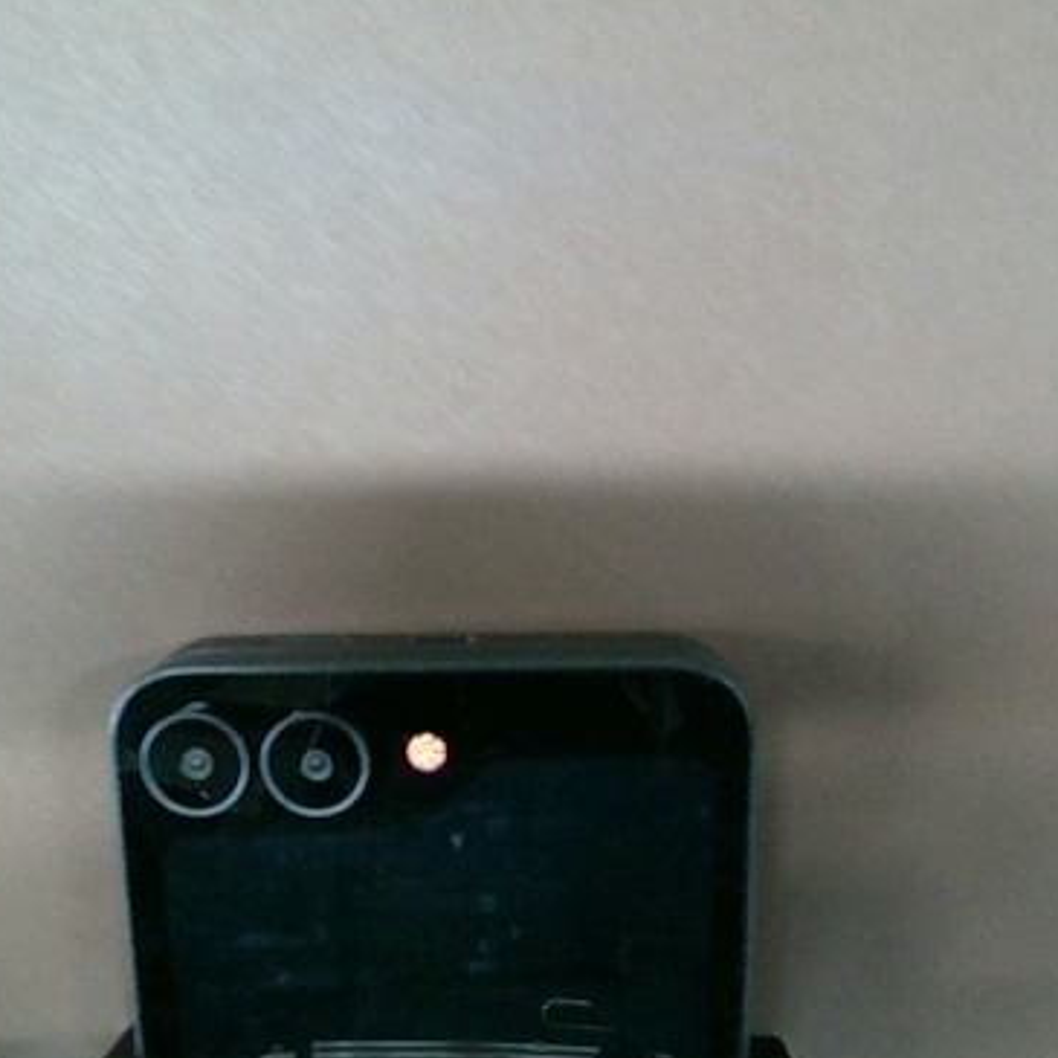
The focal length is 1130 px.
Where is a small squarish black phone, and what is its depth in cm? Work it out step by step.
Pixel: (436, 868)
Opposite edges: (133, 968), (745, 964)
Size in pixels = √((745 - 133)² + (968 - 964)²) = 612 px
True size ≈ 7.0 cm
Depth = focal length · true size / size in pixels = 1130 · 7.0 / 612 = 12.9 cm
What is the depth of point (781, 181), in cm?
13.0
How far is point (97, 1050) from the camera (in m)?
0.15
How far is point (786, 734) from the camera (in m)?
0.15
